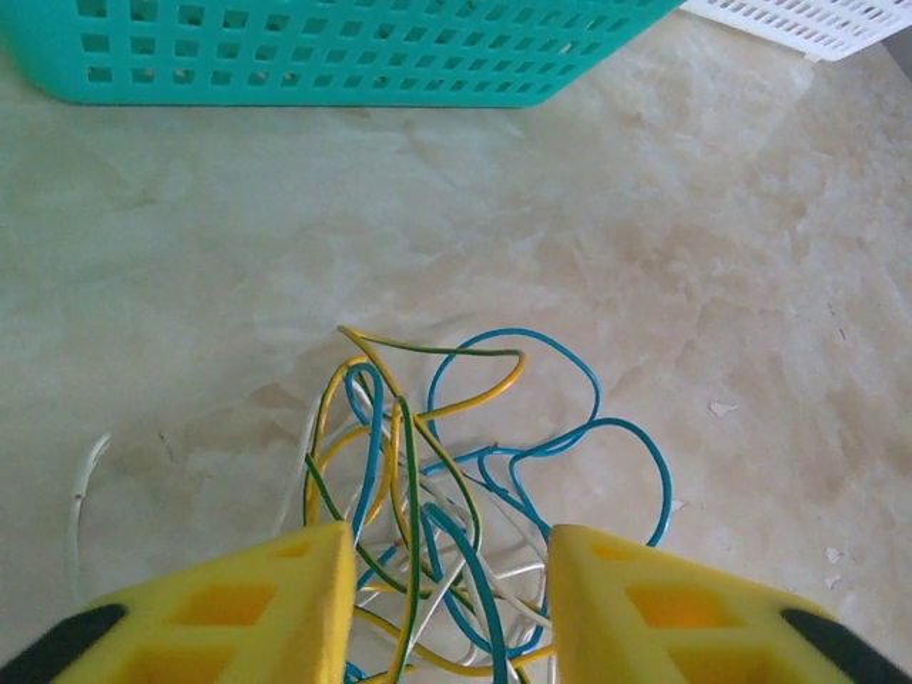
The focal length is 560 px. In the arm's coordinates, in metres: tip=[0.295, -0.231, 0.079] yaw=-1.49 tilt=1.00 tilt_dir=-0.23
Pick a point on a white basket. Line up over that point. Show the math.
White basket: pixel (828, 29)
Where the gripper would land: (344, 578)
Error right in the picture ≈ 0.280 m
Error up in the picture ≈ 0.340 m
Picture right, in the arm's axes = (cos(yaw), sin(yaw)) = (cos(-1.49), sin(-1.49)) = (0.081, -0.997)
Picture up, in the arm's axes = (-sin(yaw), cos(yaw)) = (0.997, 0.081)
Move = error right × picture right + error up × picture up = 0.280 × (0.081, -0.997) + 0.340 × (0.997, 0.081) = (0.362, -0.252) m
New position = tip + move = (0.295, -0.231) + (0.362, -0.252) = (0.657, -0.483) m
Length of the move = √(0.362² + (-0.252)²) = 0.441 m
Lined up before moving (within 0.02 m)? 0.441 ≥ 0.02, so no
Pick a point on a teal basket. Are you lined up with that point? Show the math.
Teal basket: pixel (401, 53)
Where the gripper would land: (344, 578)
Error right in the picture ≈ -0.007 m, after correcting for the viewing angle (in raw pixels, the point is right of the landing spot)
Error up in the picture ≈ 0.155 m
Picture right, in the arm's axes = (cos(yaw), sin(yaw)) = (cos(-1.49), sin(-1.49)) = (0.081, -0.997)
Picture up, in the arm's axes = (-sin(yaw), cos(yaw)) = (0.997, 0.081)
Move = error right × picture right + error up × picture up = -0.007 × (0.081, -0.997) + 0.155 × (0.997, 0.081) = (0.154, 0.020) m
New position = tip + move = (0.295, -0.231) + (0.154, 0.020) = (0.449, -0.211) m
Length of the move = √(0.154² + 0.020²) = 0.155 m
Lined up (within 0.02 m)? 0.155 ≥ 0.02, so no
